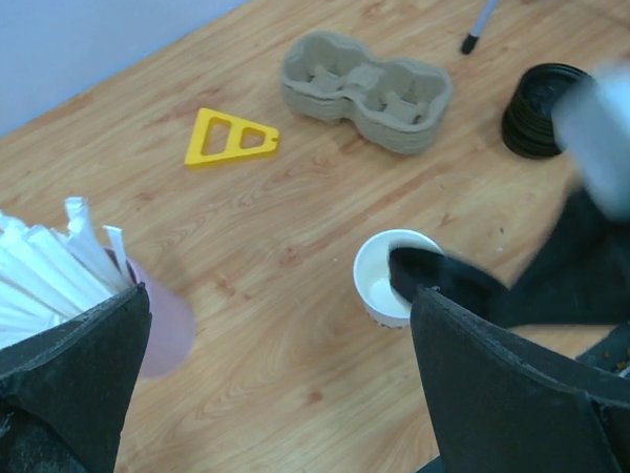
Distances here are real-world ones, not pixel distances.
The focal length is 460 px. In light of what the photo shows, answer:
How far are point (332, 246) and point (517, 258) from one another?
0.22 metres

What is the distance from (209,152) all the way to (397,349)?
36.2 cm

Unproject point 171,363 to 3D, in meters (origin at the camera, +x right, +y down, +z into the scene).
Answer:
(-0.162, 0.143, 0.501)

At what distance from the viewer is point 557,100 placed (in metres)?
0.55

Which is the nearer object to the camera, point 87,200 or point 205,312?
point 205,312

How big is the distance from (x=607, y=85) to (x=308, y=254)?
42.9cm

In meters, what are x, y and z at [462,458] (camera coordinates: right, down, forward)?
(0.035, 0.053, 0.109)

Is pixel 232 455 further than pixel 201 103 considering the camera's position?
No

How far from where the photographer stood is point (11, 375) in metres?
0.07

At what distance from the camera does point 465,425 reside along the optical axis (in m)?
0.11

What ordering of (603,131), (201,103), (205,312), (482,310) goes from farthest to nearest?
(201,103) > (205,312) > (482,310) > (603,131)

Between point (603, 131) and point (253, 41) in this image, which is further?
point (253, 41)

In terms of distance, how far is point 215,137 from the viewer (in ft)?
2.11

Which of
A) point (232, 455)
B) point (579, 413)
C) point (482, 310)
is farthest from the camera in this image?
point (232, 455)

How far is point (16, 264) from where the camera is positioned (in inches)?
13.53

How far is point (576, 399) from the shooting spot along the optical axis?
0.07 metres

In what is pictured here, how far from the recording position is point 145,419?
1.634ft

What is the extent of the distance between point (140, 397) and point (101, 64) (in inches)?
20.11

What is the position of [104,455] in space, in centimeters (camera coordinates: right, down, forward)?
(-5.2, 5.4, 10.7)

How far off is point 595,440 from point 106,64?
791 millimetres

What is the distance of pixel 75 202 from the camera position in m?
0.37

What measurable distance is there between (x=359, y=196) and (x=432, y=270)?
11.60 inches

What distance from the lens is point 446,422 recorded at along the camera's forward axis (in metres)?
0.12
